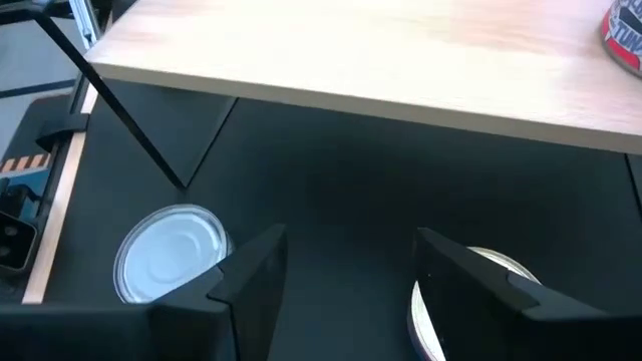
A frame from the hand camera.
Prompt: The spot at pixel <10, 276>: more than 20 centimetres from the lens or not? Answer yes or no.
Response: yes

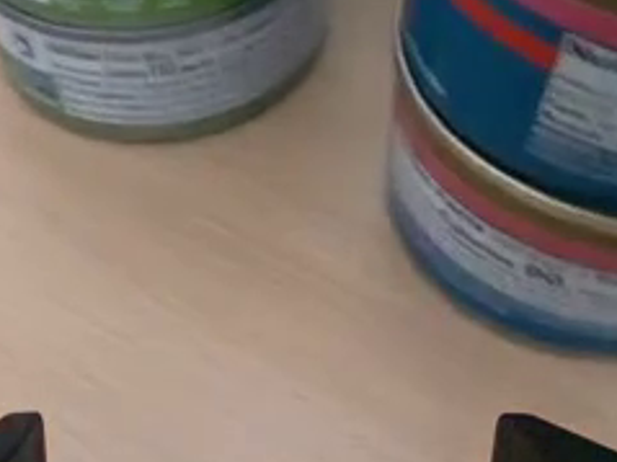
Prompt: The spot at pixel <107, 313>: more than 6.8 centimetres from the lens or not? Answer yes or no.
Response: yes

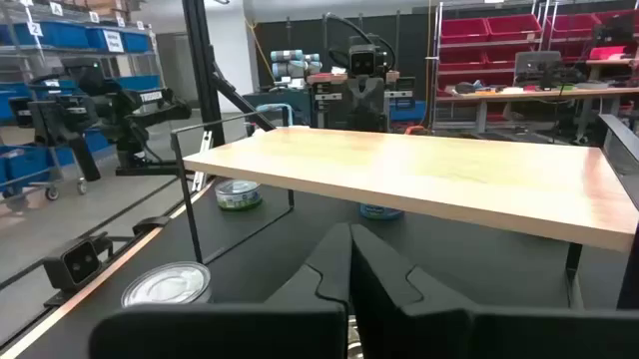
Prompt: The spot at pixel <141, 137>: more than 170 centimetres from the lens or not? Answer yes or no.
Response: no

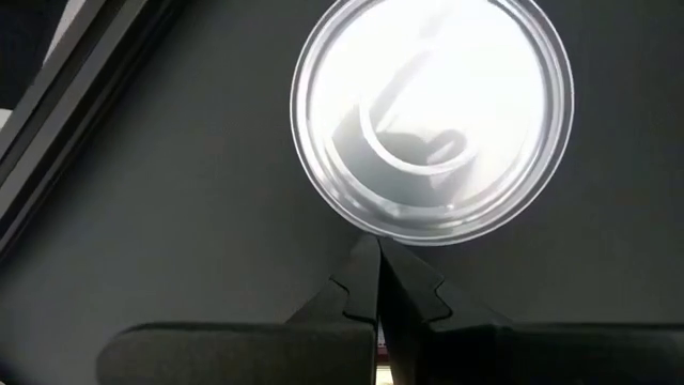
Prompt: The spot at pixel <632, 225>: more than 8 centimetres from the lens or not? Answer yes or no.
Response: yes

